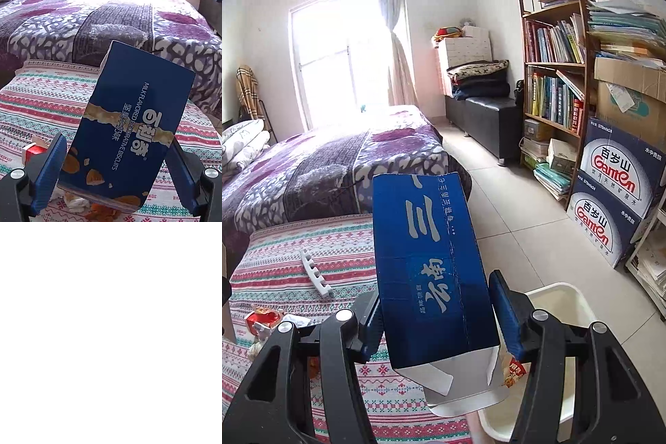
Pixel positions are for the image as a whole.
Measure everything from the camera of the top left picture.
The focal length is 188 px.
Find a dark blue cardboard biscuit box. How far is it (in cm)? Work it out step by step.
Pixel: (133, 129)
Edges: (80, 120), (167, 154)
Apparent span = √((167 − 80)² + (154 − 120)²) = 93 px
True span ≈ 5.3 cm
Distance = focal length × true span ÷ apparent span = 188 × 5.3 ÷ 93 = 10.7 cm
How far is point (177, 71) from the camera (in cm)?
10.4
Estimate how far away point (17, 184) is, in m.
0.065
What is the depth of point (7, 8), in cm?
111.7
